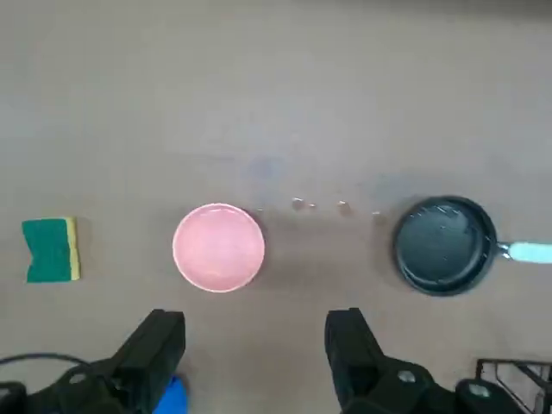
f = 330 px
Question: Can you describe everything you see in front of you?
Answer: A green and yellow sponge is on the left, a pink bowl is near the middle, and a black frying pan with a light blue handle is on the right. A few small drops of liquid lie between the bowl and the pan. Black gripper parts show at the bottom, with part of something blue near the left one.

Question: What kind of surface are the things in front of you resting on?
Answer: They are resting on a plain, smooth, greyish-beige surface.

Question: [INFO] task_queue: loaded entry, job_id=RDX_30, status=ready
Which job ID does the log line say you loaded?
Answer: RDX_30

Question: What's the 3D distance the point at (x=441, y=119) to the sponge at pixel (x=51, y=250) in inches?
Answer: Roughly 26 inches.

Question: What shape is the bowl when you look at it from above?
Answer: Round

